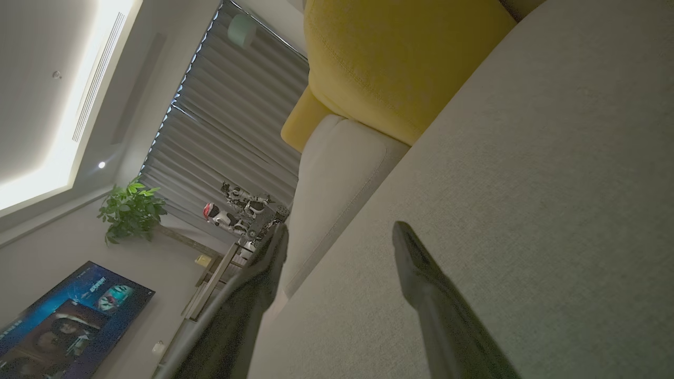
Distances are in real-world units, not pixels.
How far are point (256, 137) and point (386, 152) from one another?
344.2cm

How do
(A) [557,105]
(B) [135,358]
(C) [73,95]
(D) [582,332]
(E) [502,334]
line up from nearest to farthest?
(D) [582,332], (E) [502,334], (A) [557,105], (B) [135,358], (C) [73,95]

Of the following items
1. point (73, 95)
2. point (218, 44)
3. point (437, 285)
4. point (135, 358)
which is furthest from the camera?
point (218, 44)

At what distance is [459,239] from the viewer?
229 mm

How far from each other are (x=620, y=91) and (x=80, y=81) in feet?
12.68

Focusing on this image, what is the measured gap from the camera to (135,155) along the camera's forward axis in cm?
361.9

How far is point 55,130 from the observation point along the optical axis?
255.3 centimetres

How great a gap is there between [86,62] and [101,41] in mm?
272

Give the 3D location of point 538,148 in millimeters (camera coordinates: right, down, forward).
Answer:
(167, -52, 211)

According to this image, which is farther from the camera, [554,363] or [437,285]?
[554,363]

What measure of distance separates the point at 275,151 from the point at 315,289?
364.3 centimetres

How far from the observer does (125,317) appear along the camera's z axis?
2388 mm

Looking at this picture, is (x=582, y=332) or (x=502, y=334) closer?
(x=582, y=332)

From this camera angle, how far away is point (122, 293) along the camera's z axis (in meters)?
2.54

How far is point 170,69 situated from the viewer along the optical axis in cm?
329.4

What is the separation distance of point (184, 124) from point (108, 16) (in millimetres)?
1404

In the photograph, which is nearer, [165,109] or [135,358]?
[135,358]

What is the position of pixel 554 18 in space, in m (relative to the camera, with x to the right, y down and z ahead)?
(0.262, -0.232, 0.296)

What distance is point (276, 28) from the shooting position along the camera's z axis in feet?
9.41

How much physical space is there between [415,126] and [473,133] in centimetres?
30.0

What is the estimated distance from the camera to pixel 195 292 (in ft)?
9.78

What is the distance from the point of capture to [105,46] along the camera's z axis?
2428 millimetres

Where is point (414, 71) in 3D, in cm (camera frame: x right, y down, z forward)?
(15.4, -27.8, 51.4)
